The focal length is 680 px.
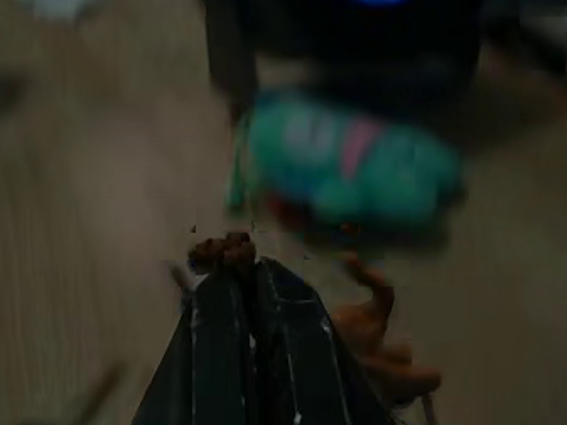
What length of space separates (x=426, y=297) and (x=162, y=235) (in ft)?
0.424

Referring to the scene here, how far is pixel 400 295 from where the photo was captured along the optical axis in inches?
11.28

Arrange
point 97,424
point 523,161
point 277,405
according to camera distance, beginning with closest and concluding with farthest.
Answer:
point 277,405 → point 97,424 → point 523,161

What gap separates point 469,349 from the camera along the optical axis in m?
0.263

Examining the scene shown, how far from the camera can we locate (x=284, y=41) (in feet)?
1.118

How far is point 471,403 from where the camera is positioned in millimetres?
244

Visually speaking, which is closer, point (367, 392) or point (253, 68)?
point (367, 392)

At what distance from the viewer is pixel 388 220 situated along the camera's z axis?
12.21 inches

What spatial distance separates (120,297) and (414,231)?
13.5 centimetres

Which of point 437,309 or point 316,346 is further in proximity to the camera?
point 437,309

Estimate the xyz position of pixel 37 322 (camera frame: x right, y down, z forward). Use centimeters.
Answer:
(-11.0, 5.0, 30.0)

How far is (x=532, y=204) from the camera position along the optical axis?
12.88 inches

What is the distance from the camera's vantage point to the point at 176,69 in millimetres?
501

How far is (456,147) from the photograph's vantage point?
1.221 ft

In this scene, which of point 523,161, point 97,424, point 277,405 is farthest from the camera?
point 523,161

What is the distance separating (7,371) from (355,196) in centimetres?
16.6

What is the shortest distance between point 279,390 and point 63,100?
1.478ft

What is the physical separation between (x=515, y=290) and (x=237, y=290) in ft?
0.702

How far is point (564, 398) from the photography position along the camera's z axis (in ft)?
0.798

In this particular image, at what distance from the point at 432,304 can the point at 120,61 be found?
13.56 inches

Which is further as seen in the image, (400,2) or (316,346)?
(400,2)

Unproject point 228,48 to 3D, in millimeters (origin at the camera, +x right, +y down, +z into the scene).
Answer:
(-31, -91, 382)

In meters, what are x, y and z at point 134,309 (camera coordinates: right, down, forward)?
(-0.066, 0.043, 0.298)
